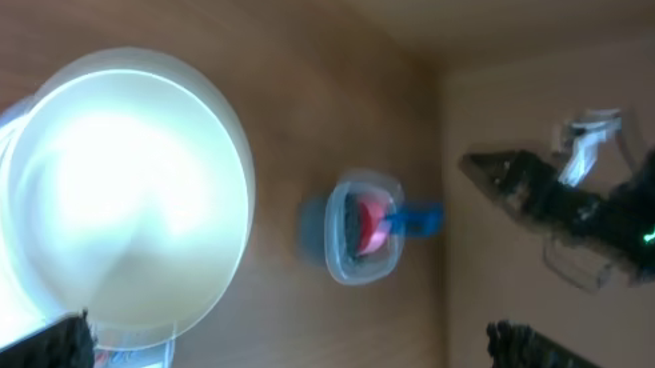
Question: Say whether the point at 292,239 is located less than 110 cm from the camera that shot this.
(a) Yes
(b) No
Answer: (a) Yes

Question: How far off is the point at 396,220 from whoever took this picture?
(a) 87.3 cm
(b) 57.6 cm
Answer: (b) 57.6 cm

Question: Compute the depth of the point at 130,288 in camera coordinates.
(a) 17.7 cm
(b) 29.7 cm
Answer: (b) 29.7 cm

